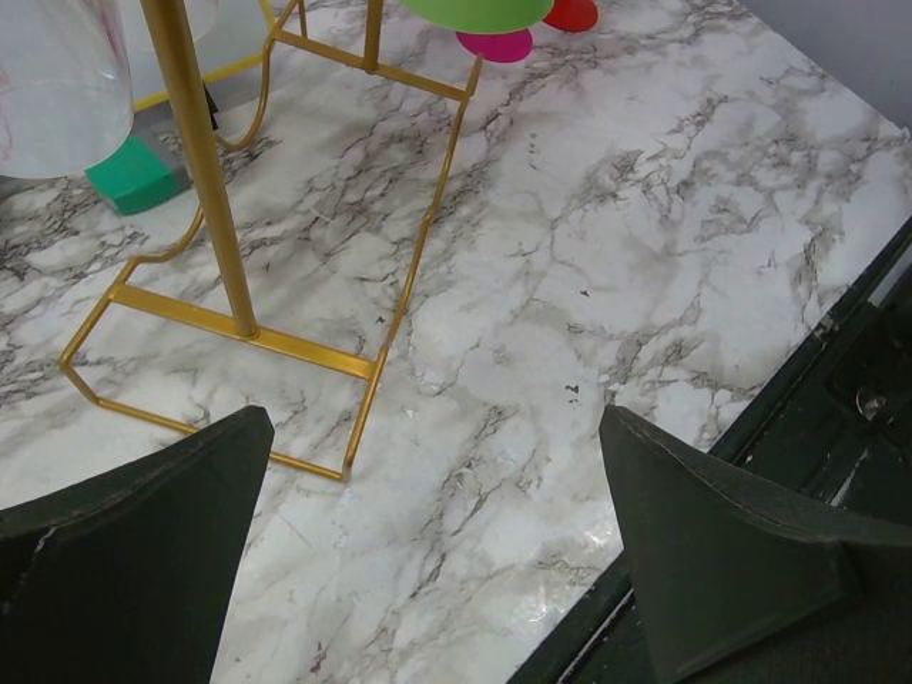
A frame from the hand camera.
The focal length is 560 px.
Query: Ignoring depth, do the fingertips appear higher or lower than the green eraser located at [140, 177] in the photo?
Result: The fingertips are lower in the photo.
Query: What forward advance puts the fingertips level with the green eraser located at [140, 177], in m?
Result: 0.238 metres ahead.
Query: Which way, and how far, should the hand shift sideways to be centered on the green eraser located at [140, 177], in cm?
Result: 20.3 centimetres to the left, approximately.
